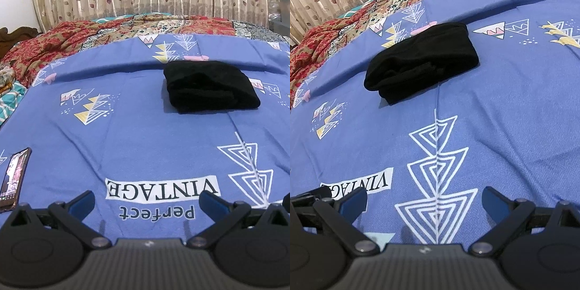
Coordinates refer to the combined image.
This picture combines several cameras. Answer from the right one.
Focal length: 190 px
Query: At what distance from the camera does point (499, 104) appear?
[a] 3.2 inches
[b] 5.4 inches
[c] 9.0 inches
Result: c
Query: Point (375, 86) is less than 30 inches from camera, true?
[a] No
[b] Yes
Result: b
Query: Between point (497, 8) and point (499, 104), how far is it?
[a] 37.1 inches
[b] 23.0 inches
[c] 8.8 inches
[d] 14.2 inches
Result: d
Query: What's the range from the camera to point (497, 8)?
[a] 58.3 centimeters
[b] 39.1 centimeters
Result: b
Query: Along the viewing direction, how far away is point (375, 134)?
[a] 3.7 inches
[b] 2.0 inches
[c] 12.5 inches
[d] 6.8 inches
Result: c
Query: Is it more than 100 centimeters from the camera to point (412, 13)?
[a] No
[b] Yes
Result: a
